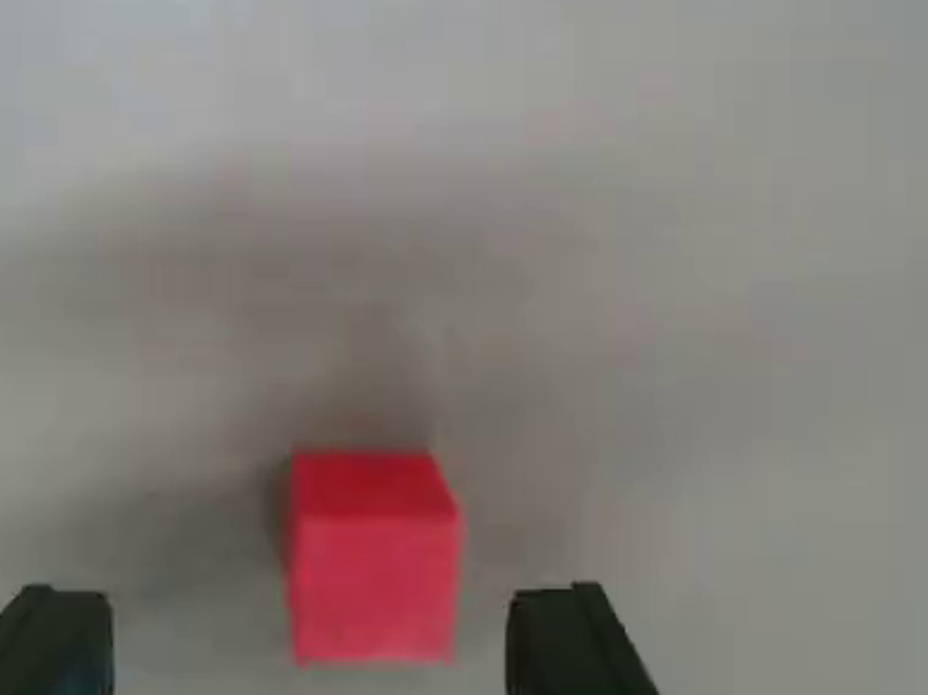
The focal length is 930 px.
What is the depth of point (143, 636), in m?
0.232
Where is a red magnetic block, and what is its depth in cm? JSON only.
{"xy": [369, 554], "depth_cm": 19.4}
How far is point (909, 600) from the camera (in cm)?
25.9
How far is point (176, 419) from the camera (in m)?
0.219
